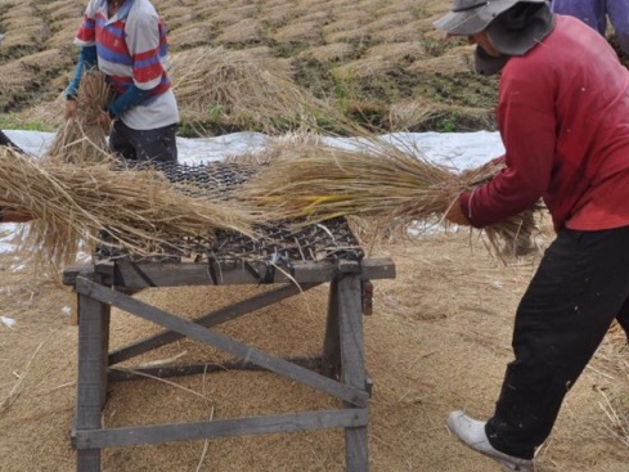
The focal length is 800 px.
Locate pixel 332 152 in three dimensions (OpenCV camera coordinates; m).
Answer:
(0.06, -0.27, 2.53)

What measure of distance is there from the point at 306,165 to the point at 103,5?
1480mm

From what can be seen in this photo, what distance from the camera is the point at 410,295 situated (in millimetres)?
3713

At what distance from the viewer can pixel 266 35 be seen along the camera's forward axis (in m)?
11.8

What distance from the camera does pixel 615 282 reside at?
208 cm

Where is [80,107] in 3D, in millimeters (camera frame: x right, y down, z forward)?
(-1030, -566, 3431)

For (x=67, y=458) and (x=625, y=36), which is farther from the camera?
(x=625, y=36)

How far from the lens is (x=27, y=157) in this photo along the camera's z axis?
2.25 m

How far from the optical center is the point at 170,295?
3.53 metres

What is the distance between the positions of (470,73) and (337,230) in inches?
277

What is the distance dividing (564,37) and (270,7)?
13689 millimetres

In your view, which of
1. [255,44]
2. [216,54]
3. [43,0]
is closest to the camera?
[216,54]

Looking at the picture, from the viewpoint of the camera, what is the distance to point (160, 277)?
207cm

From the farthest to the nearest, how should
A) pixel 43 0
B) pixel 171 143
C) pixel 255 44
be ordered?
1. pixel 43 0
2. pixel 255 44
3. pixel 171 143

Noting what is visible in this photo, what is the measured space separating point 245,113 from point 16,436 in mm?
3934

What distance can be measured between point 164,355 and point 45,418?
0.55 metres

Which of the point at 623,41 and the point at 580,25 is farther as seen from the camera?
the point at 623,41

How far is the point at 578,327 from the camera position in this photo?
2.13 m

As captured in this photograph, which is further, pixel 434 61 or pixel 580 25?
pixel 434 61

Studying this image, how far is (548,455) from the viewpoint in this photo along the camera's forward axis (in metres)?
2.55

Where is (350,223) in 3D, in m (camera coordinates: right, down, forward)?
(0.11, -0.04, 2.55)

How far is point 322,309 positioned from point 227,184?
0.94 metres

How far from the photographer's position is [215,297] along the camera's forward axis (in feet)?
11.5
